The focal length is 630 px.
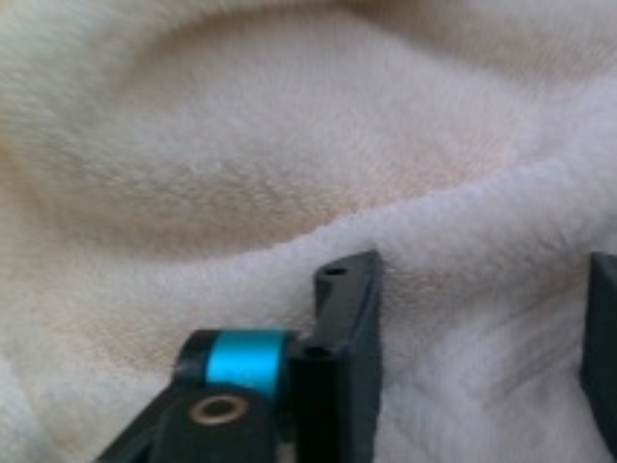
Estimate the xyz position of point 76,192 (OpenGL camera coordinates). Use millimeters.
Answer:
(-38, 6, -116)

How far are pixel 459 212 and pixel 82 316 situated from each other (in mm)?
66

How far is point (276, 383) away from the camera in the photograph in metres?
0.081

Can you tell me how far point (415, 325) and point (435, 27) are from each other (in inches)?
3.01

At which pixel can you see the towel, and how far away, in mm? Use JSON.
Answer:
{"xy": [389, 114], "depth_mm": 136}

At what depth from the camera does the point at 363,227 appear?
11.5 cm

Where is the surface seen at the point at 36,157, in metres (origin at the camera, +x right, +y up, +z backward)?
(-0.044, 0.012, -0.114)

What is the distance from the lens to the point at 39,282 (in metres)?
0.113

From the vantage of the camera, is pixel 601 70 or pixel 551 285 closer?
pixel 551 285

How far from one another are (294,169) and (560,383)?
6.5 cm

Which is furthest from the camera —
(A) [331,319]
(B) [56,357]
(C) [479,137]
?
(C) [479,137]

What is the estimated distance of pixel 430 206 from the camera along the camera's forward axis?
0.379 ft

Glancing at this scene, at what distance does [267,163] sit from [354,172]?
0.058 feet

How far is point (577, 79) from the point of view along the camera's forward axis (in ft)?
0.459

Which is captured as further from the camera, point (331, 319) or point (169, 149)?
point (169, 149)

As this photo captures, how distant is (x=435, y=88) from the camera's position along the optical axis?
5.58 inches

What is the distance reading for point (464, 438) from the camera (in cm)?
10.9

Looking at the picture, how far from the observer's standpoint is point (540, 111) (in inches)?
5.47
